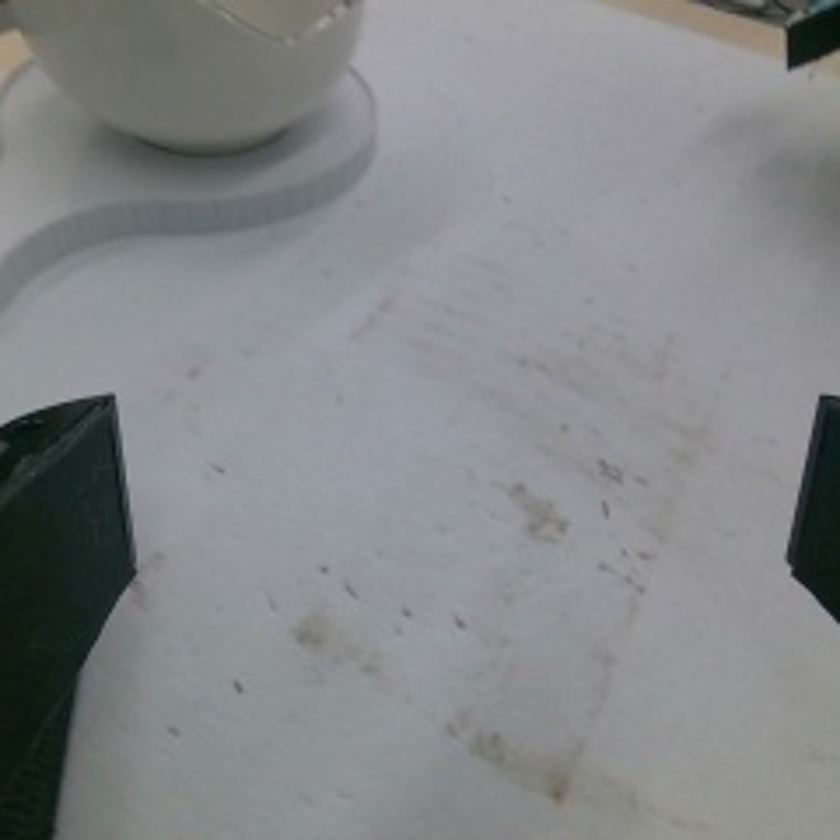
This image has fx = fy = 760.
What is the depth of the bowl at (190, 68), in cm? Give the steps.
Actual size ≈ 10.5 cm
Edges: (54, 77), (337, 77)
Size in pixels = 337 − 54 = 283 px
Depth = focal length × actual size / size in pixels = 760 × 10.5 / 283 = 28.2 cm
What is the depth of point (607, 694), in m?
0.19
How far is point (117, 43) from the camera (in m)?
0.26
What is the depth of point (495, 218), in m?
0.33
